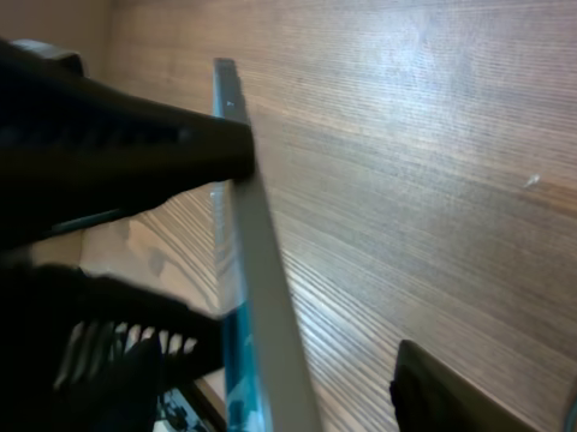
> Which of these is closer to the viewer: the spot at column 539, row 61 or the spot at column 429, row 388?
The spot at column 429, row 388 is nearer.
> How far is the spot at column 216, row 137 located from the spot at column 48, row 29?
Approximately 0.720 m.
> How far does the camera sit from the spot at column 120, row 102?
0.084 m from the camera.
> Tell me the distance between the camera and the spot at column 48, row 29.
That's 0.623 m.
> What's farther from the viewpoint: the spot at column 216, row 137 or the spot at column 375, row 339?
The spot at column 375, row 339 is deeper.
